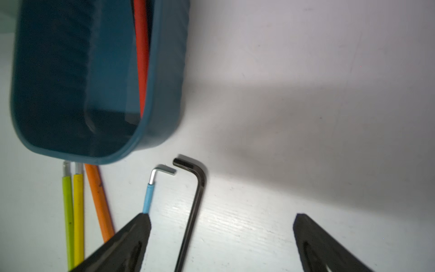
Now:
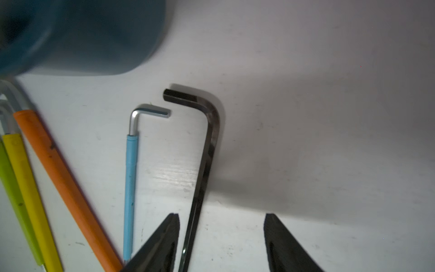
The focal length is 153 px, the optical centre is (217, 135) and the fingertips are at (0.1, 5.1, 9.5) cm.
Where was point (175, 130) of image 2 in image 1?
[178, 183]
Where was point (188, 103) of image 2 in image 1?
[187, 169]
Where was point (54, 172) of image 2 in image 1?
[98, 203]
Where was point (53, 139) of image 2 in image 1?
[102, 180]
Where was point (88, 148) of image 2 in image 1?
[121, 189]
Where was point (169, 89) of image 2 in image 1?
[177, 158]
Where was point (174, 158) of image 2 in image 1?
[175, 202]
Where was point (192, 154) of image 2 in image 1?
[187, 201]
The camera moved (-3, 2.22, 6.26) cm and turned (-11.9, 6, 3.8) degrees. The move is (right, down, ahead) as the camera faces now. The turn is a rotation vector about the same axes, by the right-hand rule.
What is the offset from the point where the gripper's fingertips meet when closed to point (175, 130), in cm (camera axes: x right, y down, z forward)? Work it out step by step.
In image 1: (178, 183)
Lens distortion: small, but non-square pixels can throw off triangulation
Depth ≈ 11.5 cm
Right of the camera = (x - centre x) * depth / focal length = (175 - 217) * 11.5 / 153 = -3.2 cm
Down from the camera = (y - centre y) * depth / focal length = (130 - 135) * 11.5 / 153 = -0.4 cm
From the fingertips = (right, down, depth) - fingertips = (-3.2, -0.4, 11.5) - (0.1, 5.1, 9.5) = (-3.3, -5.5, 2.0) cm
Between the fingers? no
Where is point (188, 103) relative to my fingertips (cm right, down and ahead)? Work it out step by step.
In image 1: (187, 169)
Lens distortion: small, but non-square pixels can throw off triangulation
Depth ≈ 10.4 cm
Right of the camera ≈ -2.0 cm
Down from the camera ≈ -2.0 cm
From the fingertips = (right, down, depth) - fingertips = (-2.0, -2.0, 10.4) - (0.1, 5.1, 9.5) = (-2.1, -7.1, 0.9) cm
Between the fingers? no
